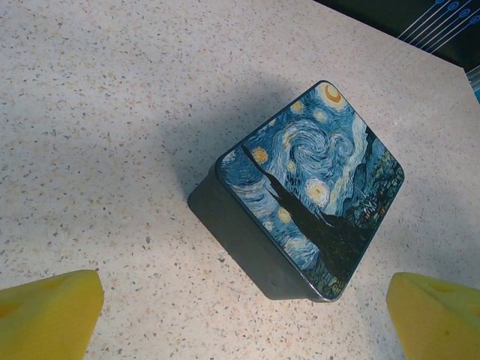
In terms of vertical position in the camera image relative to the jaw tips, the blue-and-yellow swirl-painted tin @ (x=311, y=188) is further up.
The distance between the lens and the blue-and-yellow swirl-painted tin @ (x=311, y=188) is 22.7 cm.
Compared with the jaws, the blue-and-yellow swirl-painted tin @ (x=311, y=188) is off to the right.
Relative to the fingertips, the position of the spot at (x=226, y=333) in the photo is lower.
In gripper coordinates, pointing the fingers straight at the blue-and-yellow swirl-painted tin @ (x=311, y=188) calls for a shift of 5.2 cm to the right and 3.6 cm down.
